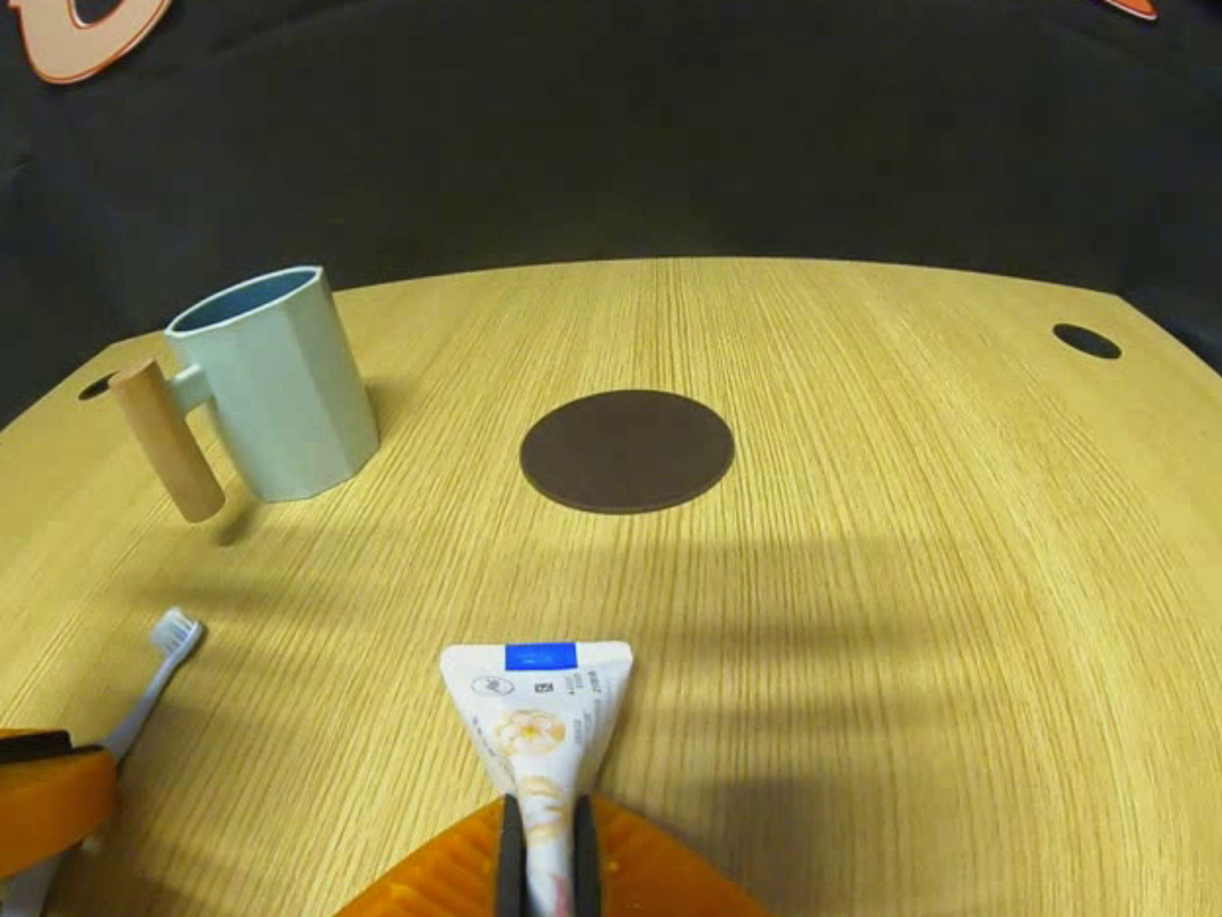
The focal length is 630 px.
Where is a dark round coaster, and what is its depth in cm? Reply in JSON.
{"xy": [633, 445], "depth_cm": 26.0}
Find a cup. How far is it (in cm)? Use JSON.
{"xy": [259, 337], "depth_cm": 21.6}
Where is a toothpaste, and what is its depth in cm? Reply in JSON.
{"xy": [537, 690], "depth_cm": 15.5}
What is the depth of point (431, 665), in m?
0.19
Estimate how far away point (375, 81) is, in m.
0.34
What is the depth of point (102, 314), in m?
0.57
